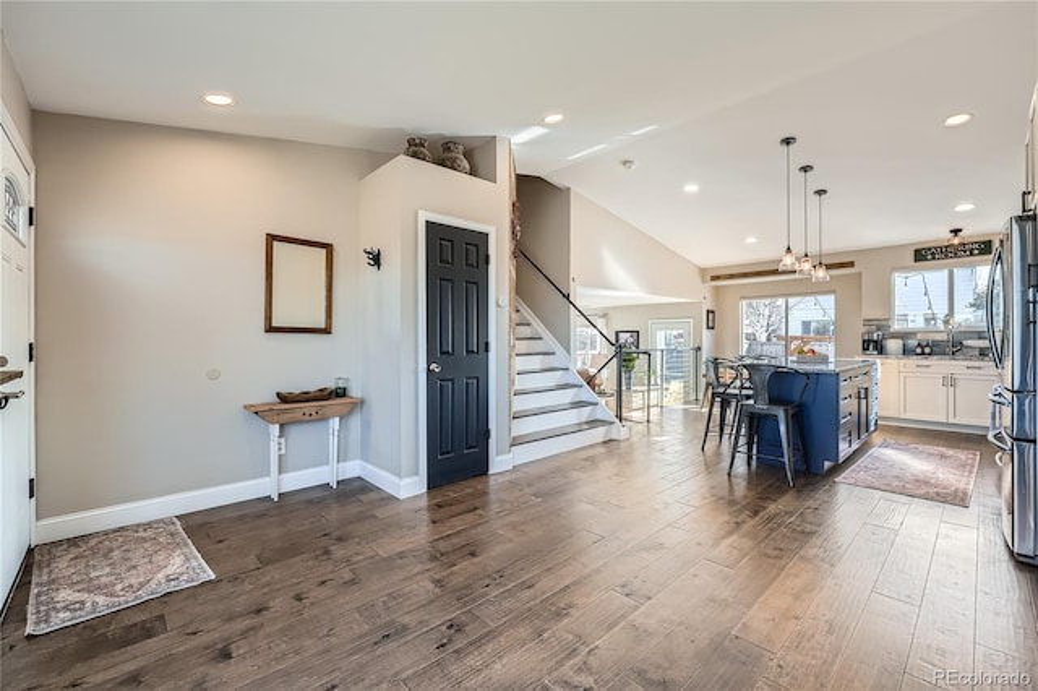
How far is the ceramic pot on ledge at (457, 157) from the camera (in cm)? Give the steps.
Edge pixels: (455, 141), (455, 171)
Real size ≈ 26.2 cm
Size in pixels = 171 - 141 = 30 px
Focal length ≈ 460 px
Distance = focal length * real size / size in pixels = 460 * 26.2 / 30 = 401.7 cm
